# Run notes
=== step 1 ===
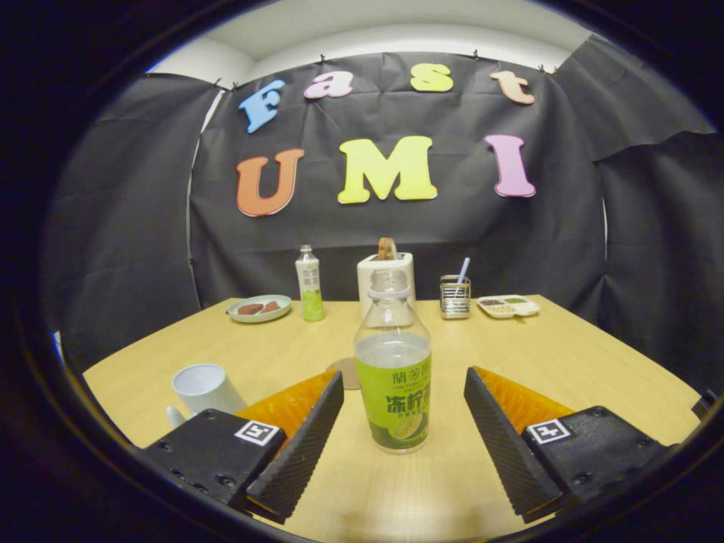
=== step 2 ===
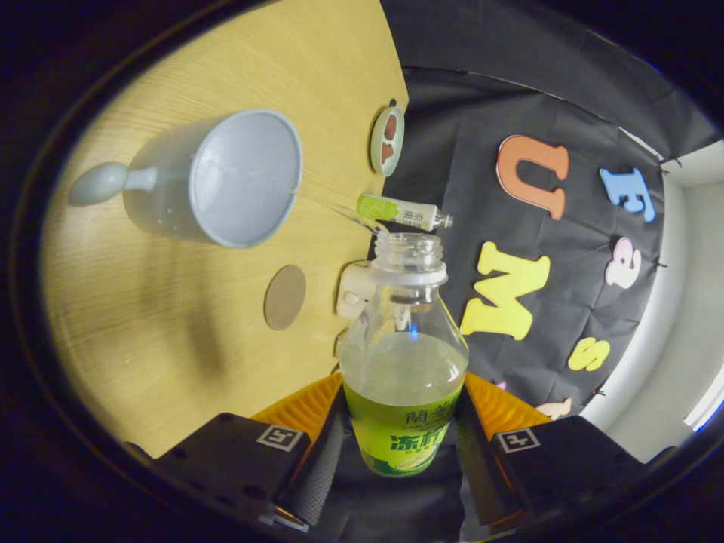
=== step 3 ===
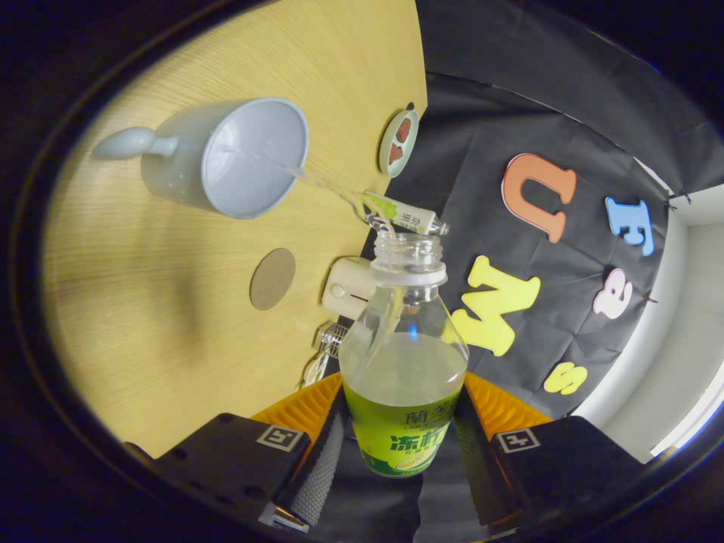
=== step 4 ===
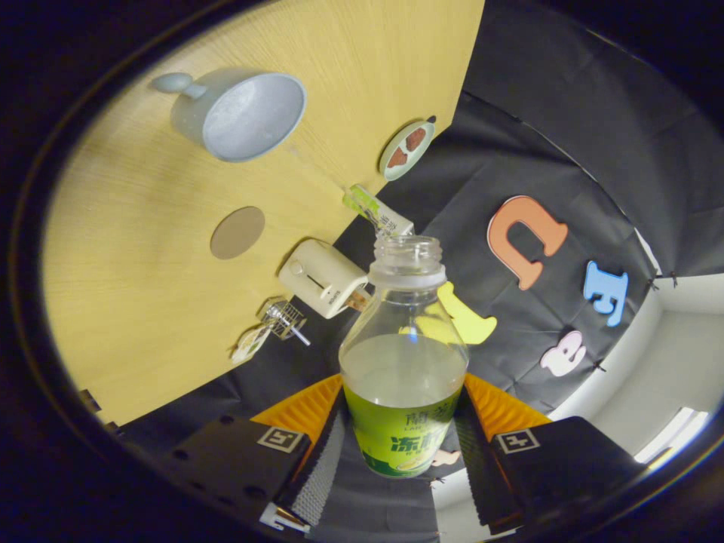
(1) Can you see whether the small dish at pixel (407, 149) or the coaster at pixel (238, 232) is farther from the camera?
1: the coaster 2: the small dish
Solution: 2
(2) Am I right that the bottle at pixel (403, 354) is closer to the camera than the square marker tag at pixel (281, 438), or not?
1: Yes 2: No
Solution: 2
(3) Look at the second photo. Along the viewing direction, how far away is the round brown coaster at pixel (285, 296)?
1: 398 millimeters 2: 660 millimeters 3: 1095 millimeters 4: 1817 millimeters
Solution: 1
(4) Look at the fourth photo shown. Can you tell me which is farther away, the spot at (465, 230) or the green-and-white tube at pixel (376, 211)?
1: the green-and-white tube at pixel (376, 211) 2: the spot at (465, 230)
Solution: 2
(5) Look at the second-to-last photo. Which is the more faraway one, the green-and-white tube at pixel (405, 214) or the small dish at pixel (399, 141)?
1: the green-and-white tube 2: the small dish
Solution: 2
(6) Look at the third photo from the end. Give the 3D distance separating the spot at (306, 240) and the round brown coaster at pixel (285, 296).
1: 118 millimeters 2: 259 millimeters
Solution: 1
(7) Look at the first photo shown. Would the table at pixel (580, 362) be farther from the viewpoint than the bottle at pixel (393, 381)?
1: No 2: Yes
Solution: 2
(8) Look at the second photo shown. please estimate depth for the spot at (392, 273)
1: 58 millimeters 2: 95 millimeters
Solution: 2
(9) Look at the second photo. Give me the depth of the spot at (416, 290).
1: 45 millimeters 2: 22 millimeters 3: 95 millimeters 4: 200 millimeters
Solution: 3
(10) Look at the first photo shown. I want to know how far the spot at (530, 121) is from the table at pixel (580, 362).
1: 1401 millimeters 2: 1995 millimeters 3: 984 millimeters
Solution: 3
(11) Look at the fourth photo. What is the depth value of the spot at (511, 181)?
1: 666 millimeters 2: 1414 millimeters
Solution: 1
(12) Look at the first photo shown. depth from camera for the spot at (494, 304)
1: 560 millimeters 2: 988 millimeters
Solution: 1
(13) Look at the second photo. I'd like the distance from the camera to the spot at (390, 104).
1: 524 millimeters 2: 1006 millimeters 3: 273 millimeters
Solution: 1
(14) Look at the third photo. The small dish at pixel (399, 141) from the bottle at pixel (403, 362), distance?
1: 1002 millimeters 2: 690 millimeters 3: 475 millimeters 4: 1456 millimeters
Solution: 2
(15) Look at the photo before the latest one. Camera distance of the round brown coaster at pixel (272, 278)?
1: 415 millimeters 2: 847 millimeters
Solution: 1
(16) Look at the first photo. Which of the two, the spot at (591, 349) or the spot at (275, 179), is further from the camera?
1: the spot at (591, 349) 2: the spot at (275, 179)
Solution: 2
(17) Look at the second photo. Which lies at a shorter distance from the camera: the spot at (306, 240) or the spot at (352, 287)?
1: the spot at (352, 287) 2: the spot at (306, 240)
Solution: 2
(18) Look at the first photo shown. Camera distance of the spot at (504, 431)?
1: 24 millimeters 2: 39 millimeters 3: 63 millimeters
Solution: 3
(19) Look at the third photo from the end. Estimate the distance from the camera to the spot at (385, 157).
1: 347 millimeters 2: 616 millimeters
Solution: 2
